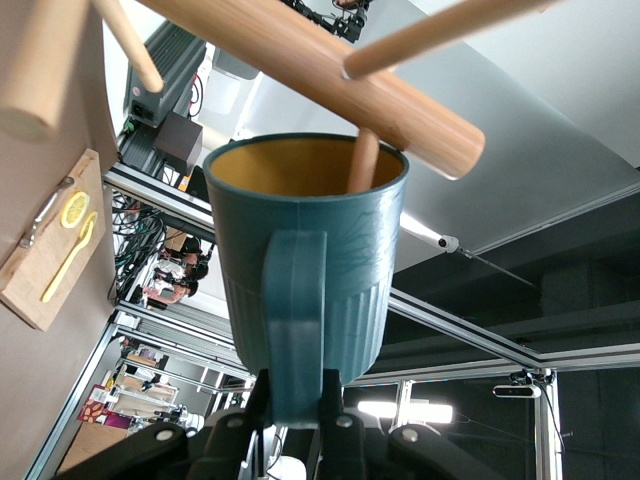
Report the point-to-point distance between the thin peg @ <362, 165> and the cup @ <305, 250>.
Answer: 6.1 centimetres
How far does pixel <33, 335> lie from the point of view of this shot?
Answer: 74.9 centimetres
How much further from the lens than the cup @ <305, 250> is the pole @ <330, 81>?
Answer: 3.2 centimetres
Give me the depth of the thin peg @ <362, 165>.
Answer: 15.8 centimetres
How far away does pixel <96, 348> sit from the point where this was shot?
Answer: 206.6 centimetres
